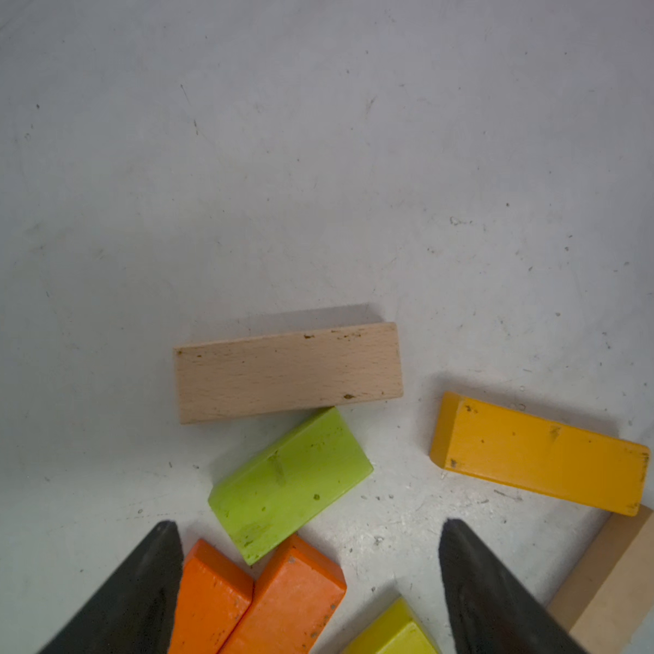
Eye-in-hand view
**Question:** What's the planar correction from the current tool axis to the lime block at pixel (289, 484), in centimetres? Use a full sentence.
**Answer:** To center the lime block at pixel (289, 484) on the tool axis, the gripper moves 0.5 cm to the left and 2.9 cm down.

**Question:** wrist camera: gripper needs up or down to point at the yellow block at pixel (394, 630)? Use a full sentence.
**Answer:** Pointing the TCP at the yellow block at pixel (394, 630) means moving it in the image down.

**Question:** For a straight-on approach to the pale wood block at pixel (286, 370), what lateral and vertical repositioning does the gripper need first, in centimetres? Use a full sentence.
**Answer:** You point straight at the pale wood block at pixel (286, 370) after moving 0.6 cm to the left and 0.9 cm up.

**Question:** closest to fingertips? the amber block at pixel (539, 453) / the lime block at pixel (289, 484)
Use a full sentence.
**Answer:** Checking the amber block at pixel (539, 453) against the lime block at pixel (289, 484), the one nearer my gripper is the lime block.

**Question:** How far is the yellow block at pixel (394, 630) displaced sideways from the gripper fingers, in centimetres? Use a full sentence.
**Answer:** The off-center distance of the yellow block at pixel (394, 630) from the gripper centerline is 3.8 cm to the right.

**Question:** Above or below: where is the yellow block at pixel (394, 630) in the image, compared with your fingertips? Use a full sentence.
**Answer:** In the image, the yellow block at pixel (394, 630) is below the fingertips.

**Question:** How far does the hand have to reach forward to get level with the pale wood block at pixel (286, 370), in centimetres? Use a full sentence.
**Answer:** Measured along the approach axis, the fingertips are short of the pale wood block at pixel (286, 370) by 6.0 cm.

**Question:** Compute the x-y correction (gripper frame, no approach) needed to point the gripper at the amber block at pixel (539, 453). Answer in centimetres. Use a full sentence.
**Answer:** Aligning the claw with the amber block at pixel (539, 453) in the gripper's frame takes 9.9 cm to the right and 2.5 cm down.

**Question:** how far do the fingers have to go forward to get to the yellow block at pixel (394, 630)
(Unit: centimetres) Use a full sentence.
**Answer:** The fingertips would draw level with the yellow block at pixel (394, 630) after a forward move of 2.0 cm.

